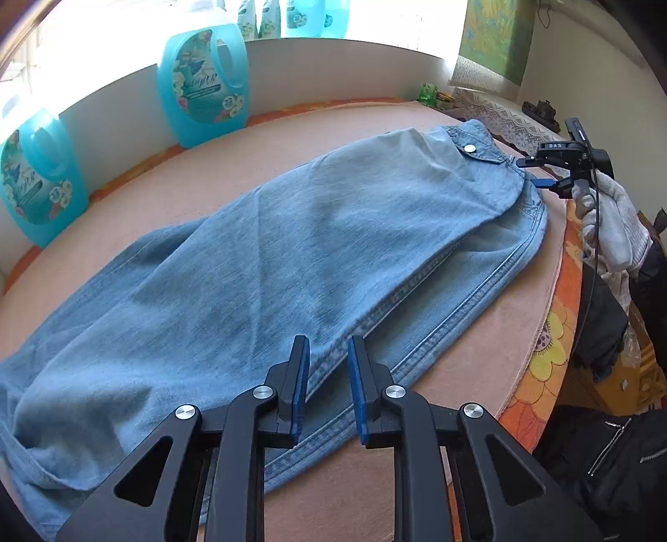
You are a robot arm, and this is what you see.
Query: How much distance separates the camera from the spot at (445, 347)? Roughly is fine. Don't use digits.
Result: sixteen centimetres
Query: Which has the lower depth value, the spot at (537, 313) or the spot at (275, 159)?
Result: the spot at (537, 313)
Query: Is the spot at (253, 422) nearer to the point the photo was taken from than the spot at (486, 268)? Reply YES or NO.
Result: YES
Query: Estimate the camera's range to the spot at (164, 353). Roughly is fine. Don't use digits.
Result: fourteen centimetres
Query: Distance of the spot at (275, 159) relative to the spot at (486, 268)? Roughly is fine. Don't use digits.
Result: thirty centimetres
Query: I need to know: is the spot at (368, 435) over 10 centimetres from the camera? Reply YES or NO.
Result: NO
